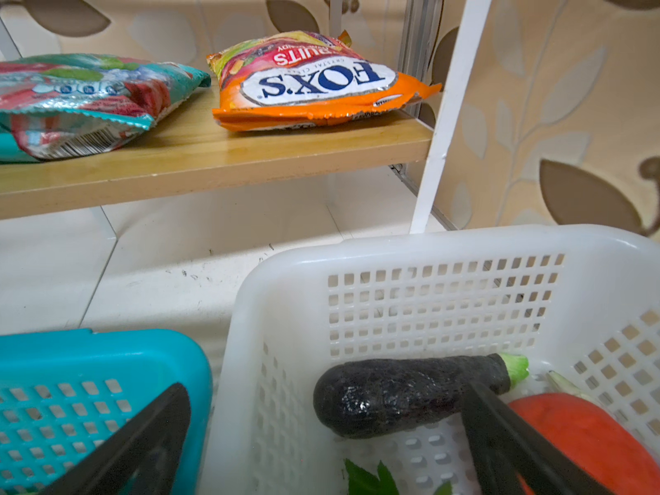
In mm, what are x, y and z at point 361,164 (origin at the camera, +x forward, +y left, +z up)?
(146, -17, 41)

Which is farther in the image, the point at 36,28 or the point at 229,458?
the point at 36,28

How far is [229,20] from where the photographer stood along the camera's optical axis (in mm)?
379

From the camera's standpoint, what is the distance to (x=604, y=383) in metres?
0.192

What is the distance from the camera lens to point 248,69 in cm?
16.4

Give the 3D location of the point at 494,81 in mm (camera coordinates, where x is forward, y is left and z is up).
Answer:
(338, -201, 191)

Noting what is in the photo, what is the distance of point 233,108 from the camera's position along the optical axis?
0.467 ft

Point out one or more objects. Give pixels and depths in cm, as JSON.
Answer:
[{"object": "dark eggplant", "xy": [404, 396], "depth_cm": 17.2}]

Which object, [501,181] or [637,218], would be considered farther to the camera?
[501,181]

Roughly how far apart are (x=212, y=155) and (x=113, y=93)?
0.148 feet

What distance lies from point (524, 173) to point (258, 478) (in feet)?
1.211

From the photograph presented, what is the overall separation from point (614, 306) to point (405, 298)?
0.451ft

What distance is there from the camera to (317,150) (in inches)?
5.55

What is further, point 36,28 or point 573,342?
point 36,28

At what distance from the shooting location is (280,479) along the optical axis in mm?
124

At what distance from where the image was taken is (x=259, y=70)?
0.533 feet

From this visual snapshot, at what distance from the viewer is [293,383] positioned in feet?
0.563

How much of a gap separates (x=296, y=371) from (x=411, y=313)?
85 mm
